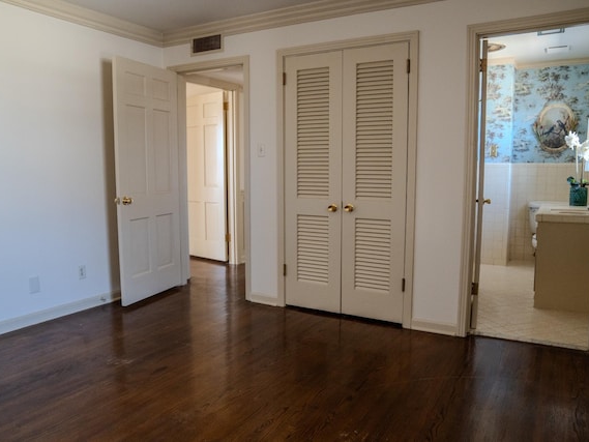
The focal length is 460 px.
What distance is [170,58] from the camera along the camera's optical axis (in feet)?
14.7

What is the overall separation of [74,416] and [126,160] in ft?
7.31

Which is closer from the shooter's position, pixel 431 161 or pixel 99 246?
pixel 431 161

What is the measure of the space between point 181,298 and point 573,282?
3462mm

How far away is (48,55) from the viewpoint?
3554 mm

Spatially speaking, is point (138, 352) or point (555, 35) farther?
point (555, 35)

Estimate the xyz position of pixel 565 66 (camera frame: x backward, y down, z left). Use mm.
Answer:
(-5635, -1908, -3356)

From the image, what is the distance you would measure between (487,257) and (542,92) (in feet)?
7.20

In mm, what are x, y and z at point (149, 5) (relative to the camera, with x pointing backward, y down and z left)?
(-3633, -1691, 1137)

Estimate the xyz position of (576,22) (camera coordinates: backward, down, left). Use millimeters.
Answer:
(-2770, -1209, -1713)

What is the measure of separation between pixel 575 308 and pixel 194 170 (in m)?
4.52

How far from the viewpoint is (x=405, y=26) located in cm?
329

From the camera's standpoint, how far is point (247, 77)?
13.1 ft

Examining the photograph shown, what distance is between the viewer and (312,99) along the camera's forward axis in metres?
3.70

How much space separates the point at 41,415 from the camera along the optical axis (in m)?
2.28

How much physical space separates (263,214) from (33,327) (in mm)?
1970

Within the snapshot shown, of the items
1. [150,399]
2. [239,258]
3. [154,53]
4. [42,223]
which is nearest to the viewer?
[150,399]

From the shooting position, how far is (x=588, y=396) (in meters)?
2.42

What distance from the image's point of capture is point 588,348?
2977mm

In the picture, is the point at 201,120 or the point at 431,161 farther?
the point at 201,120

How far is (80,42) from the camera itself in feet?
12.4

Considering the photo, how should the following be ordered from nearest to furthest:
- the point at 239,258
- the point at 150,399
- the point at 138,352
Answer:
the point at 150,399 < the point at 138,352 < the point at 239,258

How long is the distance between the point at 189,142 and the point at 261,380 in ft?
13.5
